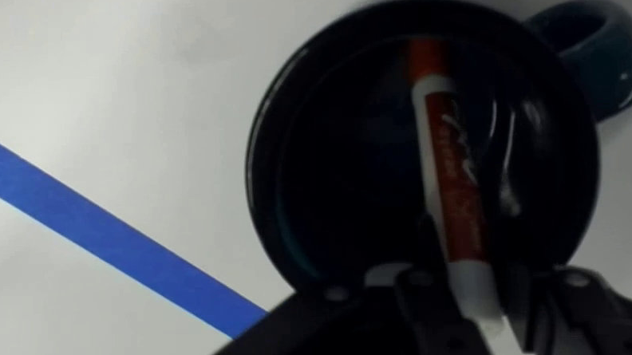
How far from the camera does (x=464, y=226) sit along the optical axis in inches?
6.21

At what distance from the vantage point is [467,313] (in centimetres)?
14.9

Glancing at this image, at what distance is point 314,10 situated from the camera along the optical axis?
0.23m

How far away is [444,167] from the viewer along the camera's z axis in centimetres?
16.8

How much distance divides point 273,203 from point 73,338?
186 mm

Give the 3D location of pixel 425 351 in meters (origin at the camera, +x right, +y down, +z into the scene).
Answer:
(0.018, 0.028, 0.093)

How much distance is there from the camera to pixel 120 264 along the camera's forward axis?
284mm

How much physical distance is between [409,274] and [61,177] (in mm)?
195

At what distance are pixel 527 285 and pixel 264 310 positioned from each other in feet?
0.58

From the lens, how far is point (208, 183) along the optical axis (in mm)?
266

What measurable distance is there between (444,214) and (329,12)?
0.11 m

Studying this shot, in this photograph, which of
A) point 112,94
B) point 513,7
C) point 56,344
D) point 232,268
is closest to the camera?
point 513,7

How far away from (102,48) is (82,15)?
0.01 m

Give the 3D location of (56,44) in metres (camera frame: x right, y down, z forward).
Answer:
(-0.104, -0.054, 0.246)

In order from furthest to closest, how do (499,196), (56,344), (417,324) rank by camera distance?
1. (56,344)
2. (499,196)
3. (417,324)

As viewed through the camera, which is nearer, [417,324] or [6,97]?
[417,324]

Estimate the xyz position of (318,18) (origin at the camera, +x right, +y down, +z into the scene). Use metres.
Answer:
(0.001, -0.064, 0.236)

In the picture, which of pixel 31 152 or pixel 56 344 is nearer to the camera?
pixel 31 152

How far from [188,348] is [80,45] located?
0.15m

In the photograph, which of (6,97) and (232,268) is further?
(232,268)

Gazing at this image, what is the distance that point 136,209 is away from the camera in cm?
27.2

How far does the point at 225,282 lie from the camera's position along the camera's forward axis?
0.935ft

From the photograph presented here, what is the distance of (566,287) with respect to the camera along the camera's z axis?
0.12 meters
